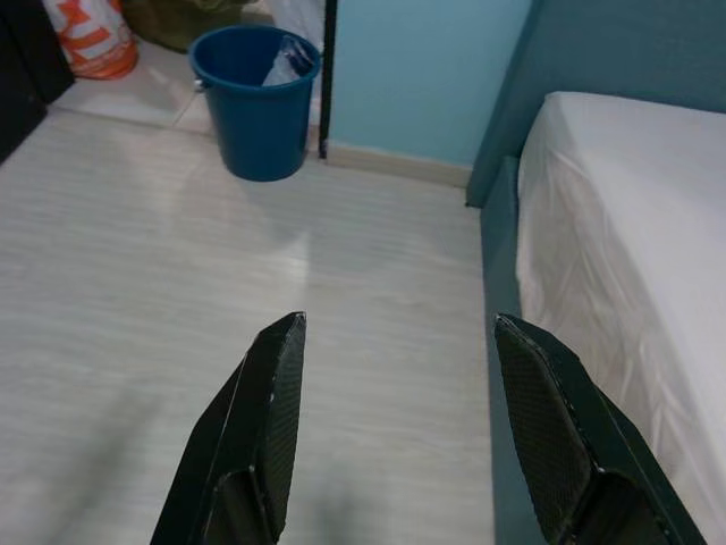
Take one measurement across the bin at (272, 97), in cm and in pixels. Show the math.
Real span: about 24.5 cm
Endpoints: (211, 115), (311, 86)
Apparent span = sqrt((311 - 211)^2 + (115 - 86)^2) = 104 px
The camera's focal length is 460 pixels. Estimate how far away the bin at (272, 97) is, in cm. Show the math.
Distance = focal length * real span / apparent span = 460 * 24.5 / 104 = 108.4 cm
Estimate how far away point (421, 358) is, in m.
0.94
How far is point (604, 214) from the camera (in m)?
0.65
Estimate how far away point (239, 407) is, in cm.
7.7
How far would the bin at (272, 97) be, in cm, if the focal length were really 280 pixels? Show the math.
Distance = focal length * real span / apparent span = 280 * 24.5 / 104 = 66.0 cm
